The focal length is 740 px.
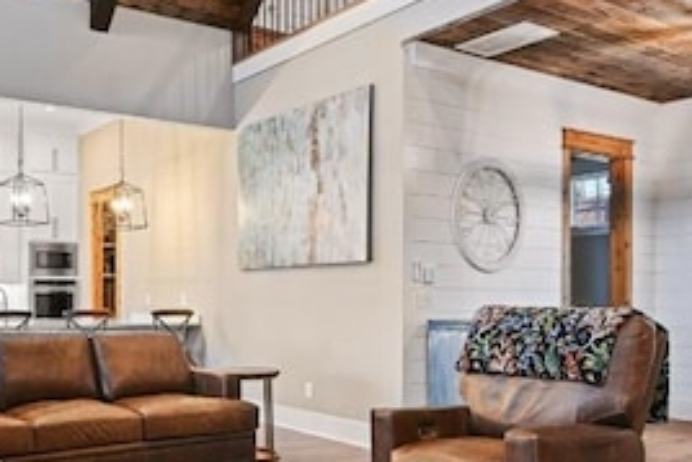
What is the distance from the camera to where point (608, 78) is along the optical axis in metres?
6.76

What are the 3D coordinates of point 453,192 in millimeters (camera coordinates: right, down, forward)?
(703, -251, 5710)

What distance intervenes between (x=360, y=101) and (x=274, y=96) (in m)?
1.11

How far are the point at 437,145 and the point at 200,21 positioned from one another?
265 centimetres

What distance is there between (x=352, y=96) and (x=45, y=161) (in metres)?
4.80

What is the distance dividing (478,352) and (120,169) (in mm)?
5711

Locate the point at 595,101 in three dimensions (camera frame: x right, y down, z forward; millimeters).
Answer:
(1955, -1023, 6993)

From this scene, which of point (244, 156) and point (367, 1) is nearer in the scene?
point (367, 1)

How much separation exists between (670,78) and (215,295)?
411cm

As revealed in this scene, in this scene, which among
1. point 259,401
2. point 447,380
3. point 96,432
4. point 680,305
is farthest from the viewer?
point 680,305

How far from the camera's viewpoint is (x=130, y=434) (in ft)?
12.7

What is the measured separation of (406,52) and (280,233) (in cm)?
170

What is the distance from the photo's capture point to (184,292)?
7527 millimetres

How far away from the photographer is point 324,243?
5825mm

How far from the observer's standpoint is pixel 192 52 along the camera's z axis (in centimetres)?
677

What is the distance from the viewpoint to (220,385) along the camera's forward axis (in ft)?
15.0

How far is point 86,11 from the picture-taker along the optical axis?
6137 mm

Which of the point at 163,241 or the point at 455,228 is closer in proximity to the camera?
the point at 455,228

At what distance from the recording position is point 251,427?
14.5ft

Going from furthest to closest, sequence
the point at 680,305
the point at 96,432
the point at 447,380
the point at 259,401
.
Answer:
the point at 680,305
the point at 259,401
the point at 447,380
the point at 96,432

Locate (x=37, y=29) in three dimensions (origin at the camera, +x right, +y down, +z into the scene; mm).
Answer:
(-2506, -1646, 5847)

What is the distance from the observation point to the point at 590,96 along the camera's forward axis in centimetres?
694

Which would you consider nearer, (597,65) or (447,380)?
(447,380)
